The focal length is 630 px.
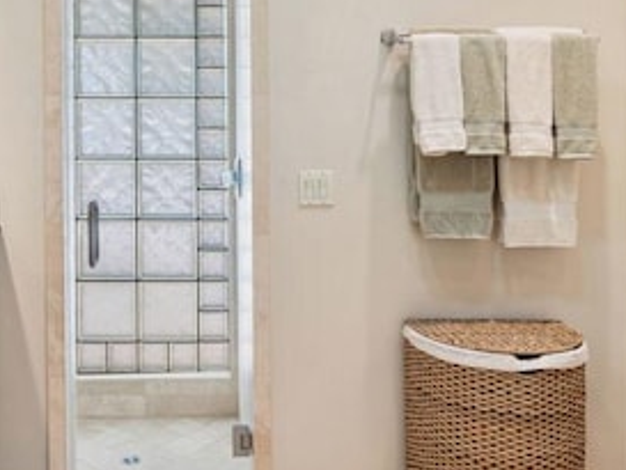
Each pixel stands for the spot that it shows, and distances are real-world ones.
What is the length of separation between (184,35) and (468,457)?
210 cm

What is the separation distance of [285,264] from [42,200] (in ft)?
2.76

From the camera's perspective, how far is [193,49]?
2914mm

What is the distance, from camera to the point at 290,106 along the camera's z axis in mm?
2081

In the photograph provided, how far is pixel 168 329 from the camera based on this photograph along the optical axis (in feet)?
10.1

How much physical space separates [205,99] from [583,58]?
1627mm

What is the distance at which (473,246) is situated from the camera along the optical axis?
2248 mm

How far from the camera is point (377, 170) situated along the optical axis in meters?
2.16

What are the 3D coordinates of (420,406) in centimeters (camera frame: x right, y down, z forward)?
(31, 52, 211)

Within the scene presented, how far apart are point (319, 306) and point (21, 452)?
111 centimetres

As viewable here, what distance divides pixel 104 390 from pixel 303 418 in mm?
1189

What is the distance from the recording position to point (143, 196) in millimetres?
2988

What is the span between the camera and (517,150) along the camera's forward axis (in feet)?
6.70

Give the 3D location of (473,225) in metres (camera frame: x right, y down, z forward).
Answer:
(0.49, -0.04, 2.12)

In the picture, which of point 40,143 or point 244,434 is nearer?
point 40,143

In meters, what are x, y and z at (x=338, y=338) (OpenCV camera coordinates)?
(0.07, 0.33, 2.21)

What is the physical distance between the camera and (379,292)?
2.21 metres

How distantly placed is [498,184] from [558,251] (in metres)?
0.33

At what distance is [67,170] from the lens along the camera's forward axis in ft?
6.62
